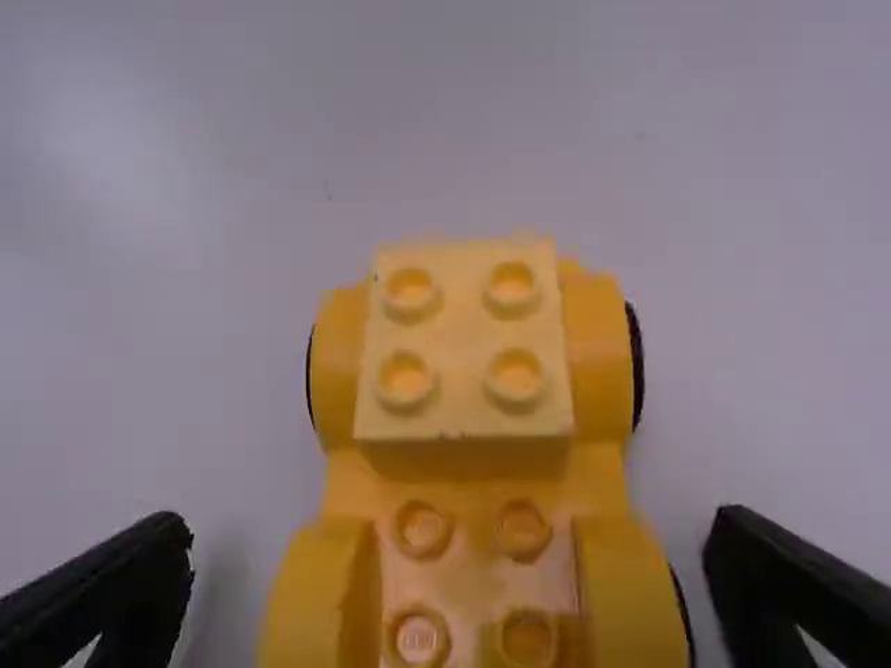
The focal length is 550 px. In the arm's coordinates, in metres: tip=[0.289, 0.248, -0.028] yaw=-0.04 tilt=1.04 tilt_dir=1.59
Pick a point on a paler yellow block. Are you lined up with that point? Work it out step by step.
Paler yellow block: at (458, 341)
Spot straight below the gripper: (451, 540)
Gap right in the picture ≈ 0.004 m
Gap up in the picture ≈ 0.024 m
Picture right, in the arm's axes = (cos(yaw), sin(yaw)) = (cos(-0.04), sin(-0.04)) = (0.999, -0.040)
Picture up, in the arm's axes = (-sin(yaw), cos(yaw)) = (0.040, 0.999)
Move = gap right · picture right + gap up · picture up = 0.004 · (0.999, -0.040) + 0.024 · (0.040, 0.999) = (0.005, 0.024) m
Target = tip + move = (0.289, 0.248) + (0.005, 0.024) = (0.294, 0.272) m
Length of the move = √(0.005² + 0.024²) = 0.025 m
Lined up (within 0.02 m)? 0.025 ≥ 0.02, so no
